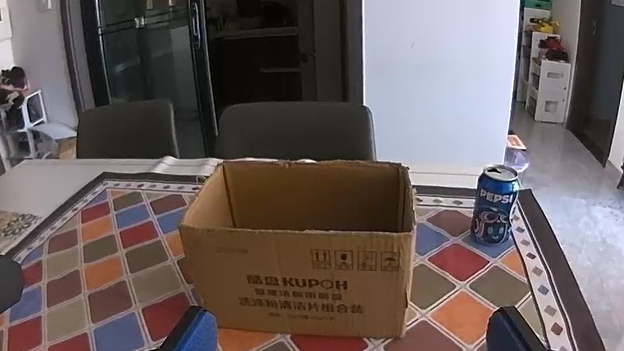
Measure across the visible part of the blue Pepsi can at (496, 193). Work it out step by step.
True size ≈ 12.0 cm
Edge pixels: (487, 245), (501, 165)
Apparent size = √((501 - 487)² + (245 - 165)²) = 81 px
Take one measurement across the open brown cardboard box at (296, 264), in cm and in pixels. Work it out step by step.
True size ≈ 20.6 cm
Edge pixels: (294, 334), (299, 160)
Apparent size = √((299 - 294)² + (334 - 160)²) = 174 px
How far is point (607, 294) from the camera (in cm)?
142.7
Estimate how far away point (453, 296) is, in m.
0.48
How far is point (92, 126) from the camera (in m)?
0.99
